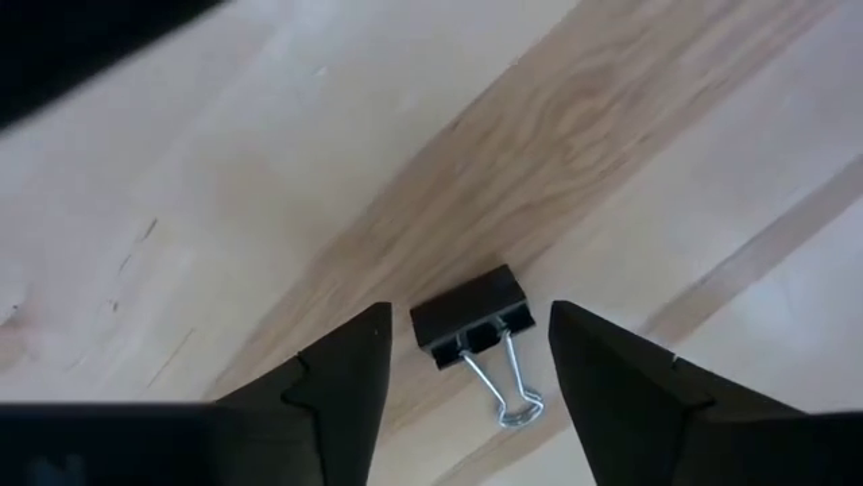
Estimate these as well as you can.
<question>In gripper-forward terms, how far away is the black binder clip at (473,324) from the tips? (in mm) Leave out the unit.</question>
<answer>10</answer>
